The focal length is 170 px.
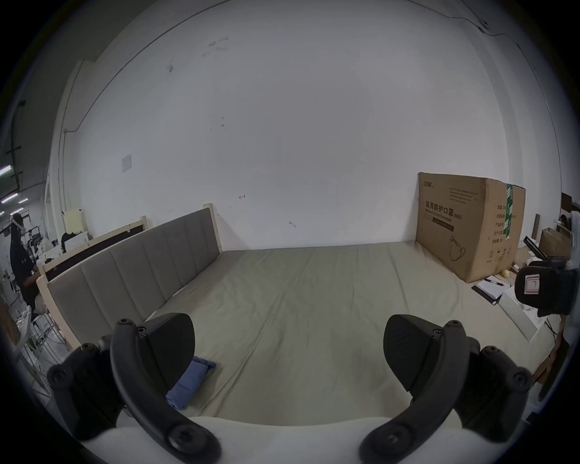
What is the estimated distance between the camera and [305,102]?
891mm

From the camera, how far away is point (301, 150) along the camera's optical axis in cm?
100.2

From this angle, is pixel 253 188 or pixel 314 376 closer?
pixel 314 376

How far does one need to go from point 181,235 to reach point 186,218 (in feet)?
0.385

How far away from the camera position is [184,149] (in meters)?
1.084

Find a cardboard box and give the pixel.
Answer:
[463, 225]

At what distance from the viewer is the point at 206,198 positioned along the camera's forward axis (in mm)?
1184

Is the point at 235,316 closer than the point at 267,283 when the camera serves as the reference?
Yes

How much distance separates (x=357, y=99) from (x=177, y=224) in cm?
132.8

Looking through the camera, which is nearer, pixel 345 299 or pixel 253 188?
pixel 345 299

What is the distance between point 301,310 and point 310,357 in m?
0.209

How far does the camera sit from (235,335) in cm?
49.0

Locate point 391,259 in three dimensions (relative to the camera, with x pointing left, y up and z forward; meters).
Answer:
(-0.572, -0.151, 0.854)

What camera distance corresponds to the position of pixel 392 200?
101.3 cm

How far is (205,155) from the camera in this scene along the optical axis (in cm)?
108.3

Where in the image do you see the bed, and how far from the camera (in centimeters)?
(298,300), 65.1 centimeters

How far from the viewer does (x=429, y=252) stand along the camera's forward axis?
859 millimetres

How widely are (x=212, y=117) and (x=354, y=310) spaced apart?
1.448 metres

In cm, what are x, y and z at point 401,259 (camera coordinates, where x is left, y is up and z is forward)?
(-63.1, -15.2, 83.6)
